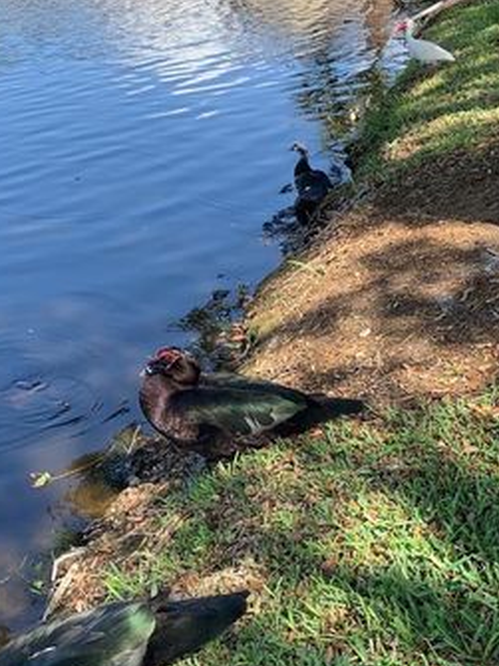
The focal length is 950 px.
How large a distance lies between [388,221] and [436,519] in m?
3.01

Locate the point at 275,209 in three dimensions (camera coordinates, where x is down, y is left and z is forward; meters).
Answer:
(-1.12, -0.23, 8.74)

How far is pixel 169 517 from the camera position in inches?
154

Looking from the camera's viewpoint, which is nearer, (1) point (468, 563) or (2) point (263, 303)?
(1) point (468, 563)

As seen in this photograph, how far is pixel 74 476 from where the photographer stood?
5.18 m

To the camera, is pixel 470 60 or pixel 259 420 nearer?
pixel 259 420

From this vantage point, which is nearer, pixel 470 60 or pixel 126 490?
pixel 126 490

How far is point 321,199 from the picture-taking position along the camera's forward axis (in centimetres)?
795

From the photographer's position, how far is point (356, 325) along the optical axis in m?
4.76

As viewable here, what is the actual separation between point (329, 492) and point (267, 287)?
3.16 meters

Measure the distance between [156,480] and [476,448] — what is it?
179cm

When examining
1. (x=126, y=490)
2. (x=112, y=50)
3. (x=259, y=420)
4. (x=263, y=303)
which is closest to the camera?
(x=259, y=420)

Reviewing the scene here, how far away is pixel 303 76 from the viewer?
513 inches

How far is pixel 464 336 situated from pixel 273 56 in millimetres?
10705

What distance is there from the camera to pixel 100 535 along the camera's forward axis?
14.2 feet

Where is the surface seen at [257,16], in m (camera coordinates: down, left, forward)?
(-5.58, -0.14, 17.05)

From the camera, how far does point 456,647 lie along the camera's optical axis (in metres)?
2.75

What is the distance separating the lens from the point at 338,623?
9.70 feet

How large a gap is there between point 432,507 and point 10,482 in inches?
107

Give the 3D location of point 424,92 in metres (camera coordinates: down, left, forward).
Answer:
(-2.33, -1.70, 9.35)

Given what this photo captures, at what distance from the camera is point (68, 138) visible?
1077cm

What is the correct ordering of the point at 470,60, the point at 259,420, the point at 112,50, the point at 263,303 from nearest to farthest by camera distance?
the point at 259,420
the point at 263,303
the point at 470,60
the point at 112,50

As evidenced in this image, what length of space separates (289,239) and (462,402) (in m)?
4.40
